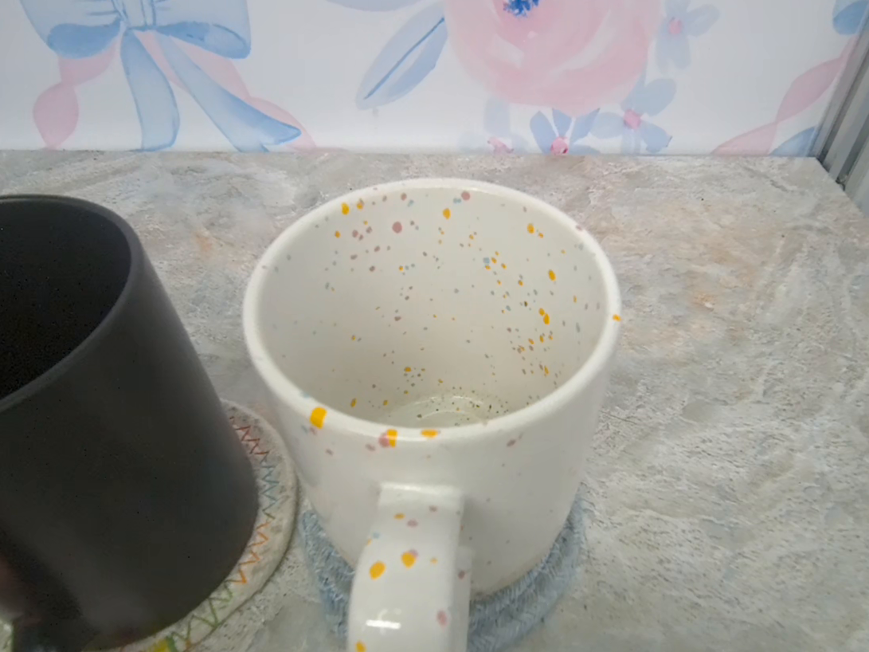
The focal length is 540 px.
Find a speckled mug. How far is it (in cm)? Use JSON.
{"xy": [430, 312], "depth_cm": 18.3}
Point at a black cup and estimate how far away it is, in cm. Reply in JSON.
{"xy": [0, 429], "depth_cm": 10.5}
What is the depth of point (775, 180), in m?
0.385
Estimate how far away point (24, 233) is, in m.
0.152
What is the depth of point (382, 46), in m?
0.366
